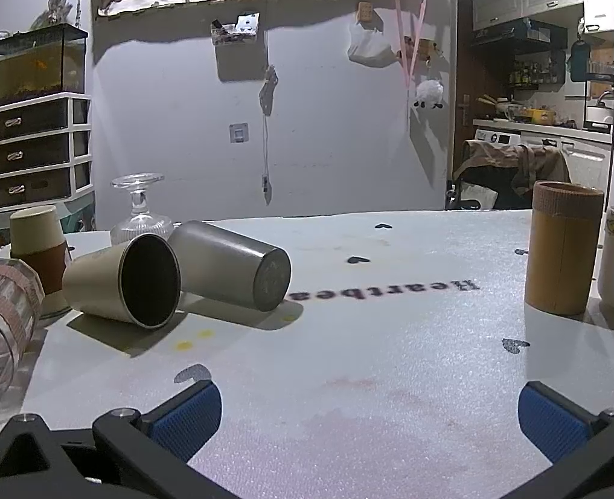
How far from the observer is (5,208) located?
1.007 m

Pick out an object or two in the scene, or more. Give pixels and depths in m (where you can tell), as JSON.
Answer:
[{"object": "beige cup", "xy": [124, 281]}, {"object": "table", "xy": [401, 353], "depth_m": 0.328}, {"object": "grey cup", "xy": [232, 269], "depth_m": 0.392}, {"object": "paper cup", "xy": [39, 241], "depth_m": 0.392}, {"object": "stemmed glass", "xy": [140, 214]}]

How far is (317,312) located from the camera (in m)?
0.401

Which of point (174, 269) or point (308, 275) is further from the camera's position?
point (308, 275)

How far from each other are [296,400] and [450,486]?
0.115 meters

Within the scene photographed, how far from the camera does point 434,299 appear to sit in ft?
1.376

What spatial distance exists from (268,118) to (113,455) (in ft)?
4.167

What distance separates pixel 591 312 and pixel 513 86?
11.521ft

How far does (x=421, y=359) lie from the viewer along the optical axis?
0.316 metres

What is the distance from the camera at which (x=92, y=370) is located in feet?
1.023

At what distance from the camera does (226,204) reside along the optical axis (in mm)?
1336

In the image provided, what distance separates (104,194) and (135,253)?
3.348ft

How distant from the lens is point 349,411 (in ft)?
0.864

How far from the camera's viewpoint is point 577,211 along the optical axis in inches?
13.45

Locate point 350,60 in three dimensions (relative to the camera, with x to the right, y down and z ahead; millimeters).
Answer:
(114, -558, 1242)

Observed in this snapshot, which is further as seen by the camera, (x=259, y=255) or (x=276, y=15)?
(x=276, y=15)

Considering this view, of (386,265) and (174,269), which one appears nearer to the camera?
(174,269)

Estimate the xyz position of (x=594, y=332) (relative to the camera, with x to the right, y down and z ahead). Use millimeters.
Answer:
(250, 71, 332)
